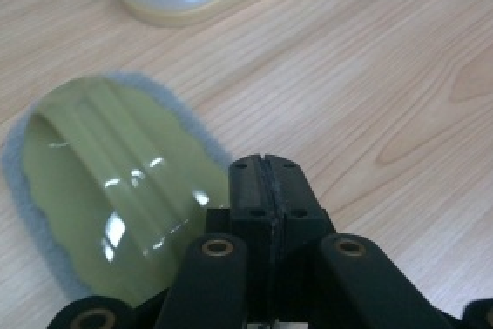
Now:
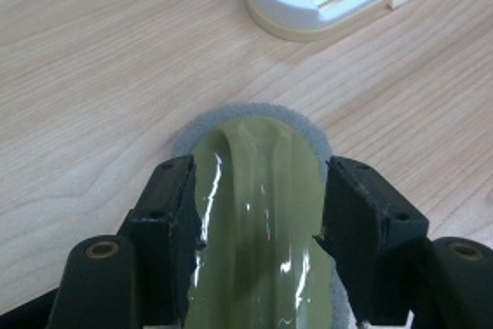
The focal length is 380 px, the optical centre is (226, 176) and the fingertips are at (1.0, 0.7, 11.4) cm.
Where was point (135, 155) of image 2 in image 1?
out of view
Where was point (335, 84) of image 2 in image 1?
[210, 62]
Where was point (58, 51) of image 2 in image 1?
out of view
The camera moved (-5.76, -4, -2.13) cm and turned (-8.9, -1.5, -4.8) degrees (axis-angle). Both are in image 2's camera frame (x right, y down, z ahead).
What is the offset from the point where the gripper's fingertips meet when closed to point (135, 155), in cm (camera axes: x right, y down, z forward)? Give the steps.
Match in image 1: out of view, so can't triangulate
Depth by eye ~ 19.7 cm
Right of the camera = (x - centre x) * depth / focal length = (135 - 226) * 19.7 / 380 = -4.7 cm
Down from the camera = (y - centre y) * depth / focal length = (155 - 176) * 19.7 / 380 = -1.1 cm
Offset = (right, down, depth) - fingertips = (-4.7, -1.1, 19.7) - (1.0, 0.7, 11.4) = (-5.7, -1.8, 8.3) cm
If I closed now, would that point be between the fingertips? no
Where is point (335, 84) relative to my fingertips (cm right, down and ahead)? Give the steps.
Match in image 1: (210, 62)
Lens distortion: small
With the camera's turn undone = (210, 62) rotated by (8.9, 1.5, 4.8) degrees = (232, -7)
Parallax in x = 232 - 335 = -103 px
Pixels from centre = 232 - 226 = 6 px
Depth = (focal length * move right - pixels from centre * move ahead) / parallax = (380 * (-5.76) - 6 * (-2.13)) / (-103) = (-2188.8 - (-12.78)) / (-103) = -2176.02 / (-103) = 21.1 cm
Right of the camera = (x - centre x) * depth / focal length = (335 - 226) * 21.1 / 380 = 6.1 cm
Down from the camera = (y - centre y) * depth / focal length = (84 - 176) * 21.1 / 380 = -5.1 cm
Offset = (right, down, depth) - fingertips = (6.1, -5.1, 21.1) - (1.0, 0.7, 11.4) = (5.1, -5.8, 9.7) cm
If I closed now, would that point be between the fingertips? no
